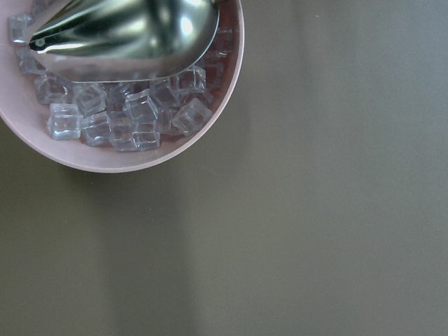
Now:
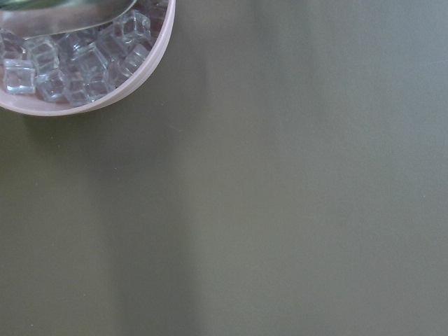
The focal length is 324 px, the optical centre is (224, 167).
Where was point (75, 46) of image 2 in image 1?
[125, 93]
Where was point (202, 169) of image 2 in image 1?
[239, 215]
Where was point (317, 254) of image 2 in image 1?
[348, 305]
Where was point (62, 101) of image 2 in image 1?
[106, 144]
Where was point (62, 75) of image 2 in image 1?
[108, 120]
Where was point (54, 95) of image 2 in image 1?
[97, 137]
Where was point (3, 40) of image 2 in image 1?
[48, 79]
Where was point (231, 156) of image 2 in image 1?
[269, 204]
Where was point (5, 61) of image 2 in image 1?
[52, 106]
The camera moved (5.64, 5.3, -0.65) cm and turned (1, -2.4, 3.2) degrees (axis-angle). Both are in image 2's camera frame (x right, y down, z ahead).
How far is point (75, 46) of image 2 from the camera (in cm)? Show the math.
In image 1: (125, 93)
Lens distortion: small
Corrected for the turn = (125, 93) rotated by (-1, 2.4, -3.2) degrees = (136, 105)
Disparity in x = 136 - 75 = 61 px
Pixels from centre = 136 - 224 = -88 px
Depth = (focal length · move right - pixels from centre · move ahead) / disparity = (324 · 5.64 - (-88) · (-0.65)) / 61 = (1827.36 - 57.2) / 61 = 1770.16 / 61 = 29.0 cm
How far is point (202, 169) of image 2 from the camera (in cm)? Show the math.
In image 1: (239, 215)
Lens distortion: small
Corrected for the turn = (239, 215) rotated by (-1, 2.4, -3.2) degrees = (256, 220)
Disparity in x = 256 - 202 = 54 px
Pixels from centre = 256 - 224 = 32 px
Depth = (focal length · move right - pixels from centre · move ahead) / disparity = (324 · 5.64 - 32 · (-0.65)) / 54 = (1827.36 - (-20.8)) / 54 = 1848.16 / 54 = 34.2 cm
